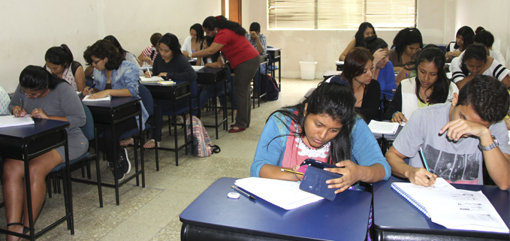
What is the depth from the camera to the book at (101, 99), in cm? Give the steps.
Edges: (83, 98), (111, 98)
Physical span across the line of sight ≈ 22.3 cm
Span in pixels = 111 - 83 = 28 px
Focal length ≈ 400 px
Depth = focal length · physical span / span in pixels = 400 · 22.3 / 28 = 318.6 cm
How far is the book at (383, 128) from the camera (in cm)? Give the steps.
Edges: (367, 125), (397, 129)
Physical span across the line of sight ≈ 18.8 cm
Span in pixels = √((397 - 367)² + (129 - 125)²) = 30 px
Depth = focal length · physical span / span in pixels = 400 · 18.8 / 30 = 250.7 cm
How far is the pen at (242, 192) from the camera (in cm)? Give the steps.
Edges: (231, 185), (255, 200)
Physical span across the line of sight ≈ 10.7 cm
Span in pixels = √((255 - 231)² + (200 - 185)²) = 28 px
Depth = focal length · physical span / span in pixels = 400 · 10.7 / 28 = 152.9 cm
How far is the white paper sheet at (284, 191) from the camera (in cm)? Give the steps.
Edges: (242, 188), (321, 197)
Physical span across the line of sight ≈ 29.7 cm
Span in pixels = √((321 - 242)² + (197 - 188)²) = 80 px
Depth = focal length · physical span / span in pixels = 400 · 29.7 / 80 = 148.5 cm
